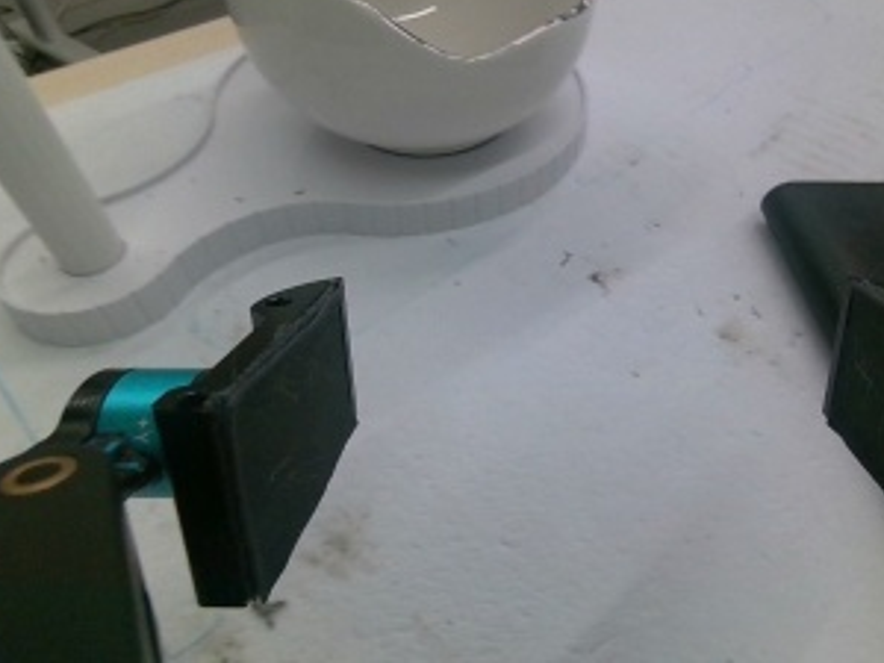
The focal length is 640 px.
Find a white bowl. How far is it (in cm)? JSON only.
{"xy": [416, 48], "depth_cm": 19.9}
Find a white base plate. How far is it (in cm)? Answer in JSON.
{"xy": [278, 184], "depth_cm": 24.4}
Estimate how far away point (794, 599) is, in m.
0.17
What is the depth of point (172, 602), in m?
0.16
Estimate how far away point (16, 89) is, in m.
0.17
